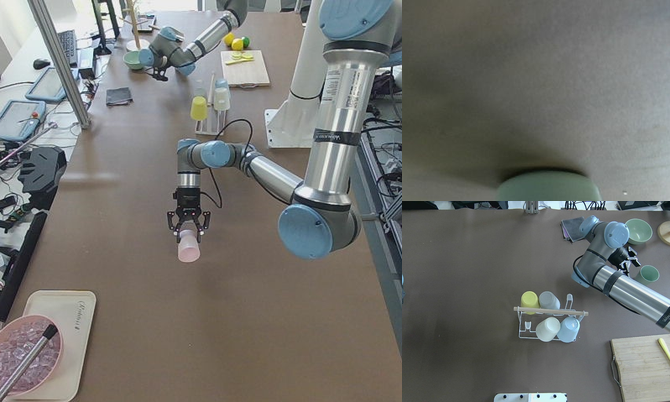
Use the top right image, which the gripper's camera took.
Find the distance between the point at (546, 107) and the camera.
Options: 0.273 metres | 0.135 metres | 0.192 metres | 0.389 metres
0.135 metres
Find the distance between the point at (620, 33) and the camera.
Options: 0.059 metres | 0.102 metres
0.102 metres
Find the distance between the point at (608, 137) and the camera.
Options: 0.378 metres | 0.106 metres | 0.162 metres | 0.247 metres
0.162 metres
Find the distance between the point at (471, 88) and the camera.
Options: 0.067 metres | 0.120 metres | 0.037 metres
0.120 metres
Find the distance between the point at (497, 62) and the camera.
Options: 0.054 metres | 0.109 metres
0.109 metres
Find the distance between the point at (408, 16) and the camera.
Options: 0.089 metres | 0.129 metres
0.089 metres
